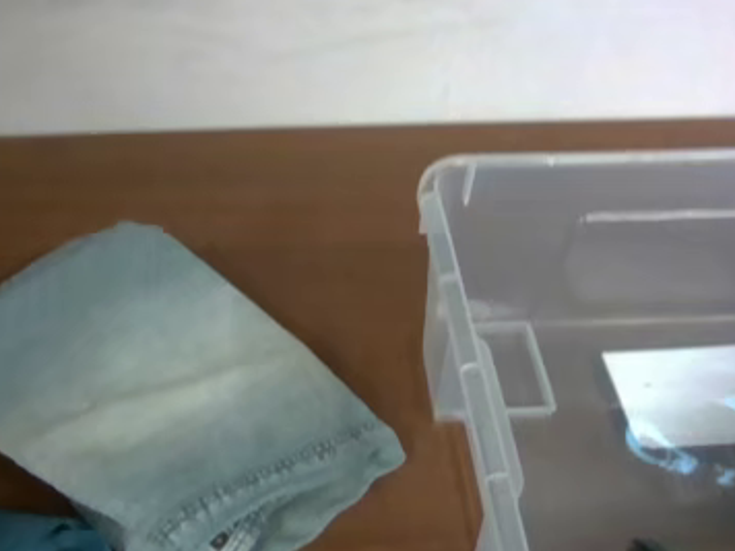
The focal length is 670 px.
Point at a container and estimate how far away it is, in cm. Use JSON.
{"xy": [692, 337], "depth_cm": 45.2}
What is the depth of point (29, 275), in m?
0.423
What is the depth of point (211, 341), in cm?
42.3
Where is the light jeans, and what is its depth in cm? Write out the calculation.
Location: (114, 364)
Opposite edges: (8, 280), (308, 542)
Size in the image = sqrt((308 - 8)^2 + (542 - 280)^2) = 398 px
Actual size ≈ 24.4 cm
Depth = focal length * actual size / size in the image = 670 * 24.4 / 398 = 41.1 cm
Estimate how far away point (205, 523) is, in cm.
31.8
